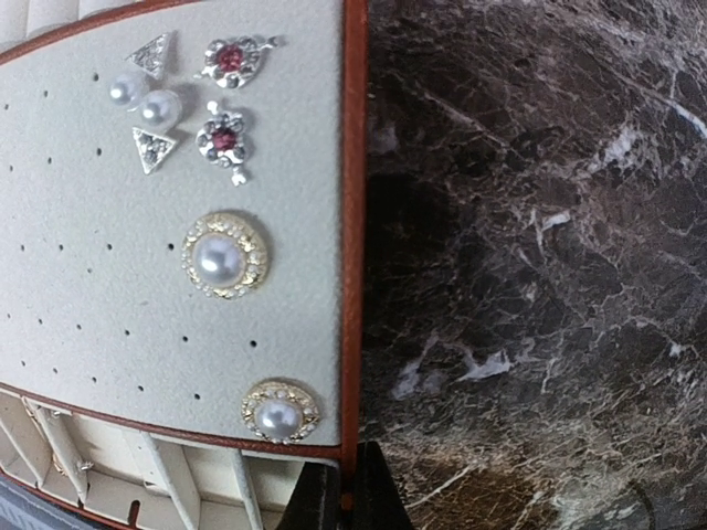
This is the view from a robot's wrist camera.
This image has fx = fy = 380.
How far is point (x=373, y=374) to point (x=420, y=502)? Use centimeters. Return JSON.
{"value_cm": 7.0}
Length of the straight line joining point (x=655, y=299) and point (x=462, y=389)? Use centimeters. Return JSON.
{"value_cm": 8.7}
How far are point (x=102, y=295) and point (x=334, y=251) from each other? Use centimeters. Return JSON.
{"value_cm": 4.8}
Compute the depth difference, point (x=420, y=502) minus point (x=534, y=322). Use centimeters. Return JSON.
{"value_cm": 2.1}
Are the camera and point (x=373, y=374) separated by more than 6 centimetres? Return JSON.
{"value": true}
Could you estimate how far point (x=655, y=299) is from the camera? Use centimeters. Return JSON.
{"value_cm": 11.4}
